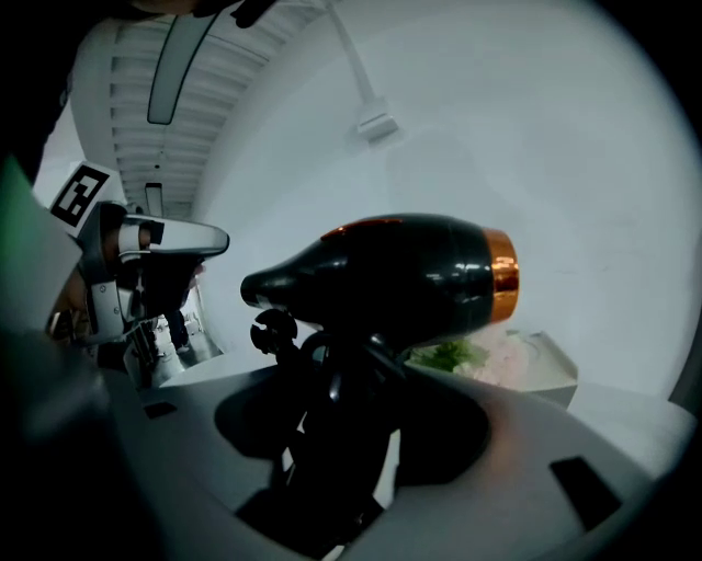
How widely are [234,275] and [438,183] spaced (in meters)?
1.142

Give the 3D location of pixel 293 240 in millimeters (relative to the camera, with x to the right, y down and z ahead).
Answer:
(-205, -137, 551)

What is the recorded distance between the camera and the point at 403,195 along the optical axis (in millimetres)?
329

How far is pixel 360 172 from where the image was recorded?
1.219 feet

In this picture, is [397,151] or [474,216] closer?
[474,216]

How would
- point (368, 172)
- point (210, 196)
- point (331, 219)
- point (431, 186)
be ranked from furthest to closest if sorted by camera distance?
point (210, 196), point (331, 219), point (368, 172), point (431, 186)

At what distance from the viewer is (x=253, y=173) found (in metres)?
0.664

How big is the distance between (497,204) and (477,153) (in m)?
0.108

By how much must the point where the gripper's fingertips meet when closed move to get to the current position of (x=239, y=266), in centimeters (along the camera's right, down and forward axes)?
(-66.0, -13.0, 76.5)

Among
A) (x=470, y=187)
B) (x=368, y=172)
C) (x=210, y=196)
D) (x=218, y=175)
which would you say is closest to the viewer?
(x=470, y=187)

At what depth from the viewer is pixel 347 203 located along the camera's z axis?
408mm

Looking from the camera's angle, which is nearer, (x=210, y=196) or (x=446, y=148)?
(x=446, y=148)

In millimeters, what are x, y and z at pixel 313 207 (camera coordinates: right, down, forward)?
(-119, -220, 475)

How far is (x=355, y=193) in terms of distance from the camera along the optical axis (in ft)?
1.276

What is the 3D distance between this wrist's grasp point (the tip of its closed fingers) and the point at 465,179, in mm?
366

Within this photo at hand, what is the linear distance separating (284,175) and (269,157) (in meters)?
0.187

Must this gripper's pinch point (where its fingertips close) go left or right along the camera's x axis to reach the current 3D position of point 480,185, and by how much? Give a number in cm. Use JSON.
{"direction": "right", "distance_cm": 25.0}

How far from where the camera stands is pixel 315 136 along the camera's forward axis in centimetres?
42.6

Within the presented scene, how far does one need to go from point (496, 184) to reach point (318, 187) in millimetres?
443

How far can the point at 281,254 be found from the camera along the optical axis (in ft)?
1.979

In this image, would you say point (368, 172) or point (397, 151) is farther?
point (368, 172)

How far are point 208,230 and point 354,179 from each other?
1.181 feet

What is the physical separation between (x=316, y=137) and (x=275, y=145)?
0.260 m

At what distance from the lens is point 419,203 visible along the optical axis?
1.029 feet

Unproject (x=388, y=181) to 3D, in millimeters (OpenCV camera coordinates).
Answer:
(83, -223, 339)

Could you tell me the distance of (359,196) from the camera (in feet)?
1.266
